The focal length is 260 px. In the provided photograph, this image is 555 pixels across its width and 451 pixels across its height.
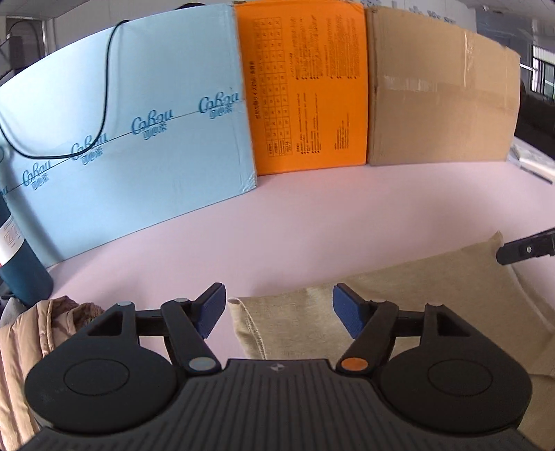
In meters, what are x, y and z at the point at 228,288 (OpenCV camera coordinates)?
(-0.048, 0.058, 0.244)

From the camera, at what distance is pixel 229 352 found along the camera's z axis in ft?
0.617

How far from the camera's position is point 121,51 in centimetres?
20.3

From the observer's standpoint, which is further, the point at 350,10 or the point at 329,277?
the point at 350,10

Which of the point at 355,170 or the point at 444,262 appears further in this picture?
the point at 355,170

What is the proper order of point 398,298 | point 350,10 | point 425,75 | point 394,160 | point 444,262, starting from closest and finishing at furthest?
point 398,298, point 444,262, point 350,10, point 425,75, point 394,160

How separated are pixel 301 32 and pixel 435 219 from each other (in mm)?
321

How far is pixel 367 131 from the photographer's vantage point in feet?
1.307

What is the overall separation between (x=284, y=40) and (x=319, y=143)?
17.7 cm

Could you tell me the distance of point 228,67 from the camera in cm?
27.4

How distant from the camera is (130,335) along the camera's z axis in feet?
0.226

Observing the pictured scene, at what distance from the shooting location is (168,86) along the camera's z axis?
254 mm

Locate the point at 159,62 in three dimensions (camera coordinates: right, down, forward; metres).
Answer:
(-0.136, -0.190, 0.233)

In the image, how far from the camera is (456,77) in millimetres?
324

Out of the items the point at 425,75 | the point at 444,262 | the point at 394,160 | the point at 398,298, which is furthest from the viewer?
the point at 394,160

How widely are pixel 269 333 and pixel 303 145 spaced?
1.014 ft

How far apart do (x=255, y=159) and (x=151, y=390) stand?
39.4cm

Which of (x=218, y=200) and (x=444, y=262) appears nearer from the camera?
(x=444, y=262)

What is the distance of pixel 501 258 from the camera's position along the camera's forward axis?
0.208 meters

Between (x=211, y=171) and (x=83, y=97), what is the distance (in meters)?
0.202

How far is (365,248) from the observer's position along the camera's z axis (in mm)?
269

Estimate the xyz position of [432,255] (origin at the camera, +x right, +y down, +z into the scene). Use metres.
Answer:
(0.166, 0.030, 0.245)

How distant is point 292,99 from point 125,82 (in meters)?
0.239
